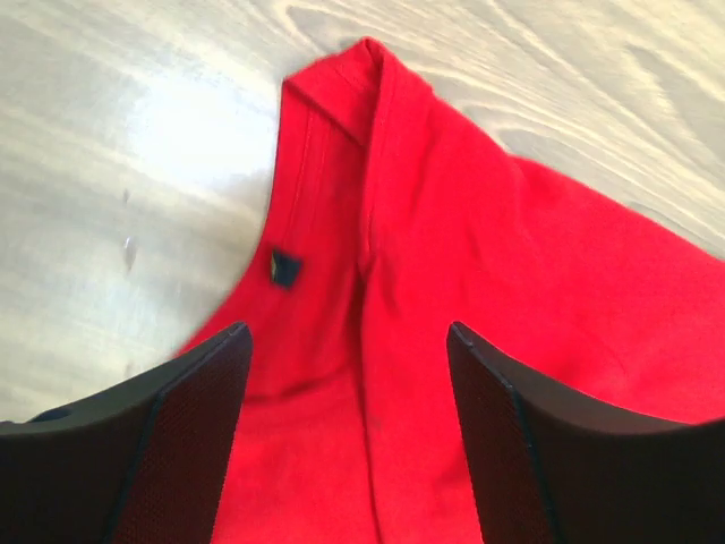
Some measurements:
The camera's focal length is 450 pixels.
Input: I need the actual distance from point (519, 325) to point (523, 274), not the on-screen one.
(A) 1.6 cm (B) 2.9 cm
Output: (B) 2.9 cm
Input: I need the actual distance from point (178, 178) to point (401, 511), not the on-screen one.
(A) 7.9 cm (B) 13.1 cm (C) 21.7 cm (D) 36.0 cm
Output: (C) 21.7 cm
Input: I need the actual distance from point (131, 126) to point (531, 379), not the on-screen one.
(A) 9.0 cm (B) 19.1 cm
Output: (B) 19.1 cm
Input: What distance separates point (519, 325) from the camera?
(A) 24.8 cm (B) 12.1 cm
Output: (A) 24.8 cm
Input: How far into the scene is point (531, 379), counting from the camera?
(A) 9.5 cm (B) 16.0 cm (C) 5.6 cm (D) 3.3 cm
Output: (A) 9.5 cm
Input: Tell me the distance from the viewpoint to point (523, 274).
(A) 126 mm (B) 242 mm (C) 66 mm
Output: (B) 242 mm
